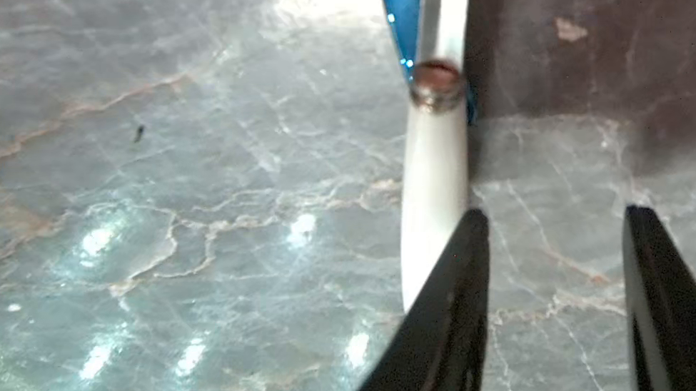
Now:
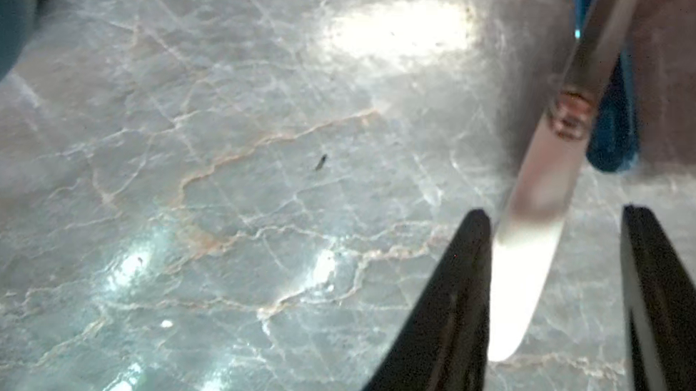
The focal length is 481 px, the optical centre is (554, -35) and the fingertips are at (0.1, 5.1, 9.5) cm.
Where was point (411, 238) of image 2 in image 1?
[257, 207]
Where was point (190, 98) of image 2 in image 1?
out of view
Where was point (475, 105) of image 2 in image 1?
[294, 66]
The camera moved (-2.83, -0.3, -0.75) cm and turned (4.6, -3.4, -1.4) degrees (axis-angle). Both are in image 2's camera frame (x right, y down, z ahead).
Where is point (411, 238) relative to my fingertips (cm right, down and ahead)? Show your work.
In image 1: (257, 207)
Lens distortion: small
Without the rotation = (257, 207) rotated by (-4.6, 3.4, 1.4) degrees = (277, 241)
Disparity in x = 277 - 411 = -134 px
Pixels from centre = 277 - 554 = -277 px
Depth = (focal length × move right - pixels from centre × move ahead) / disparity = (481 × (-2.83) - (-277) × (-0.75)) / (-134) = (-1361.23 - 207.75) / (-134) = -1568.98 / (-134) = 11.7 cm
Right of the camera ≈ -3.5 cm
Down from the camera ≈ 6.2 cm
Offset = (right, down, depth) - fingertips = (-3.5, 6.2, 11.7) - (0.1, 5.1, 9.5) = (-3.6, 1.1, 2.2) cm
Between the fingers? no
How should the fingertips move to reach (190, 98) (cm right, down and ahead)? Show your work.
In image 1: out of view, so can't triangulate
Depth by eye ≈ 10.5 cm
Right of the camera ≈ -8.0 cm
Down from the camera ≈ 2.7 cm
Offset = (right, down, depth) - fingertips = (-8.0, 2.7, 10.5) - (0.1, 5.1, 9.5) = (-8.1, -2.4, 1.0) cm
Between the fingers? no
